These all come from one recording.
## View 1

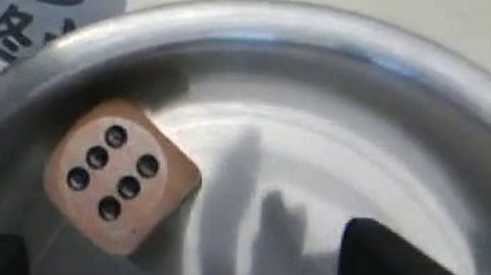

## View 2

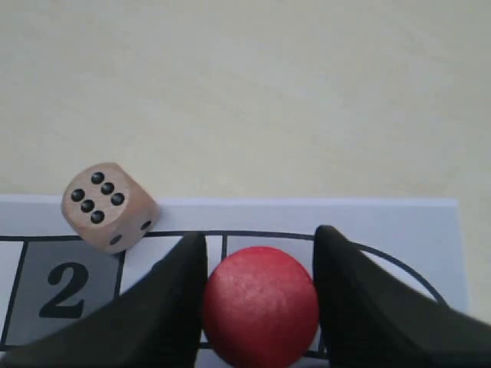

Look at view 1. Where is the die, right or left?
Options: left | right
left
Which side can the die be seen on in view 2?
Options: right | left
left
